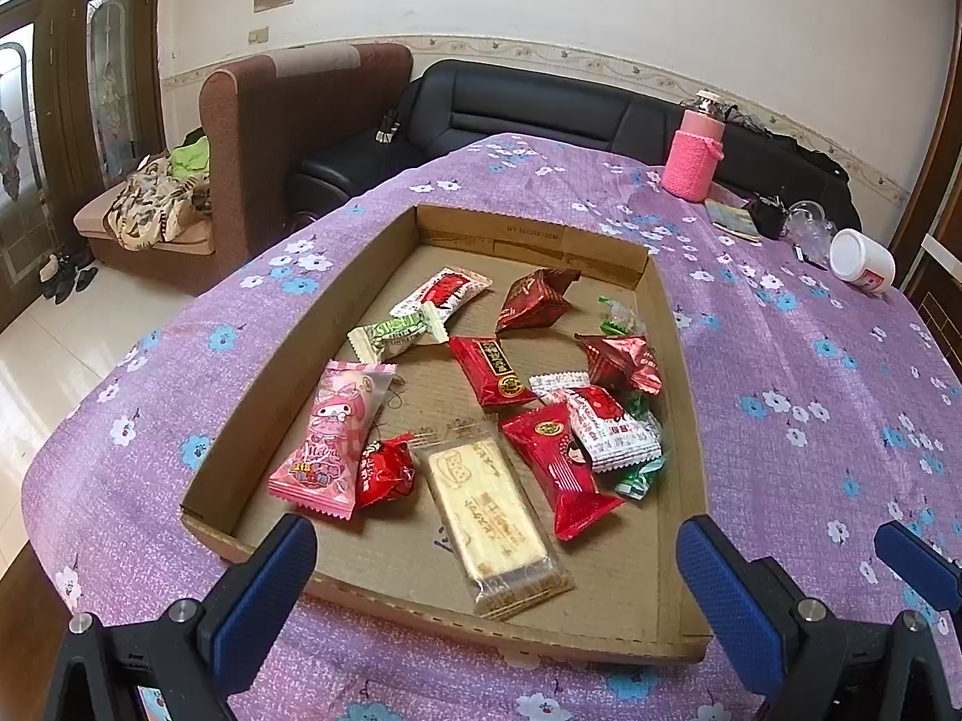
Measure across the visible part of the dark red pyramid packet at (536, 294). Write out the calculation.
Real size ≈ 3.8 cm
Opposite edges: (532, 272), (543, 328)
Size in the image = √((543 - 532)² + (328 - 272)²) = 57 px
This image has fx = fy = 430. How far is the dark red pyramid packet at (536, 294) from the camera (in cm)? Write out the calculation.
Distance = focal length · real size / size in the image = 430 · 3.8 / 57 = 28.7 cm
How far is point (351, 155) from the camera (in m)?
1.228
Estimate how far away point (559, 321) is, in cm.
29.7
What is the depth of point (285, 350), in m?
0.200
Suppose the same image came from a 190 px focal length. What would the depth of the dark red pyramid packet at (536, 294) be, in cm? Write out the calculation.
Distance = focal length · real size / size in the image = 190 · 3.8 / 57 = 12.7 cm
